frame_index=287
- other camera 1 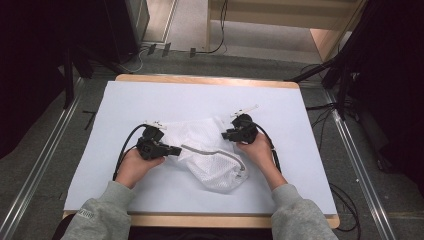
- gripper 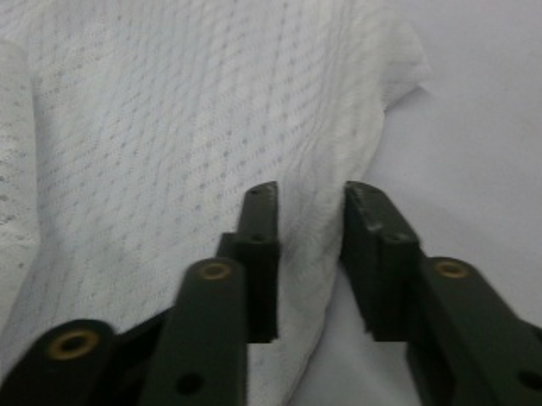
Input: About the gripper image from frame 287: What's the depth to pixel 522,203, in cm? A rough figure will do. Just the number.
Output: 11
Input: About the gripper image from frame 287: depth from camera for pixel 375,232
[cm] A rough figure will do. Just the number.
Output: 7
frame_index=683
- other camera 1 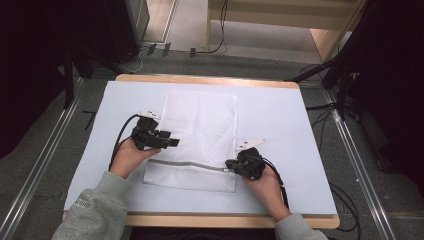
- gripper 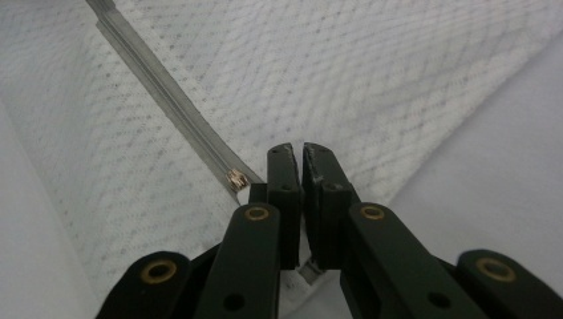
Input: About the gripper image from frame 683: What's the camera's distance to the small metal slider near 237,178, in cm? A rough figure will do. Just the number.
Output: 11
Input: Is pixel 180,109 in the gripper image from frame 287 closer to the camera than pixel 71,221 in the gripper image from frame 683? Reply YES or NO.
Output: NO
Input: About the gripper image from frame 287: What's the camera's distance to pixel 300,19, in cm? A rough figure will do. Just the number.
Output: 14
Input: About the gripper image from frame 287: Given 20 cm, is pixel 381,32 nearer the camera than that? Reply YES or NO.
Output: YES
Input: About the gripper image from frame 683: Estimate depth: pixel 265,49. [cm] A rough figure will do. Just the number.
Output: 14
